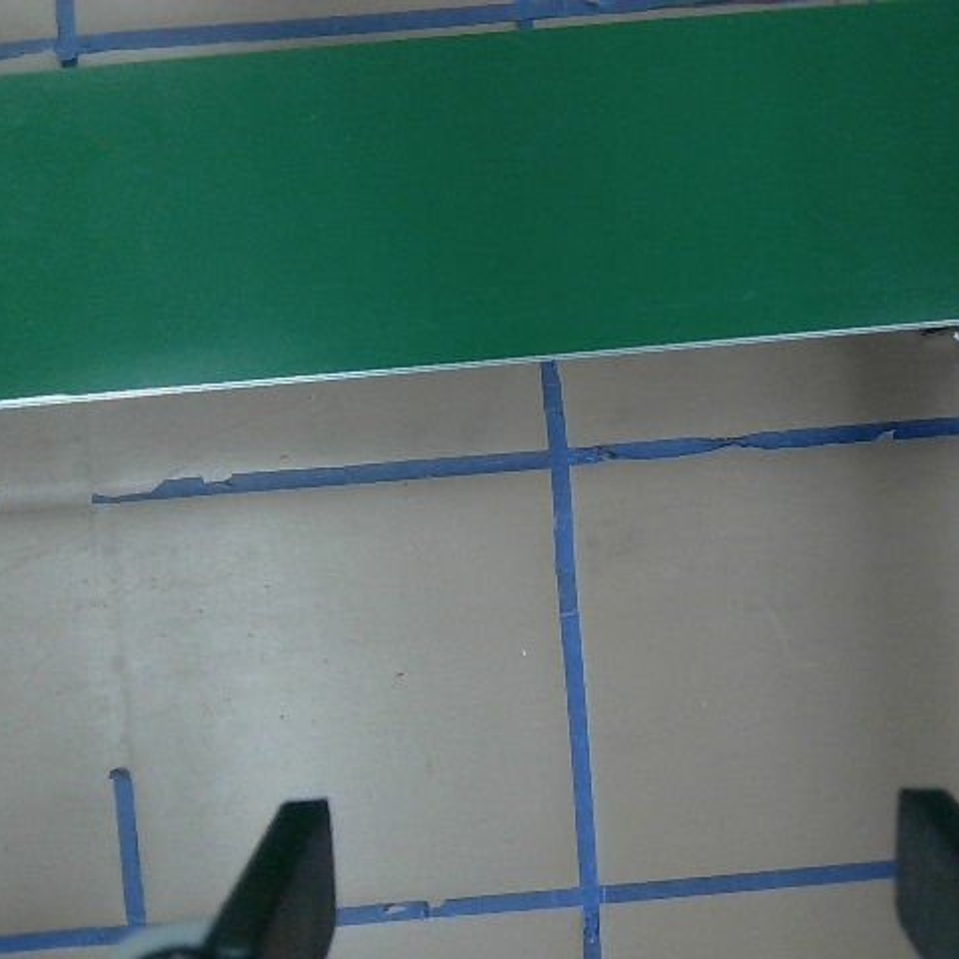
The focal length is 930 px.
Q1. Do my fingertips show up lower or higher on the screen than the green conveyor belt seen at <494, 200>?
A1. lower

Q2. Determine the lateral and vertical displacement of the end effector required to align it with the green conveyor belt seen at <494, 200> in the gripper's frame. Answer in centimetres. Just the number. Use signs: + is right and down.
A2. -3.4, -15.5

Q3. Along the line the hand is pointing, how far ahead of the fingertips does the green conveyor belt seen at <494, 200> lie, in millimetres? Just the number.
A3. 286

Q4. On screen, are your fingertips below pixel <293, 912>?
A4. no

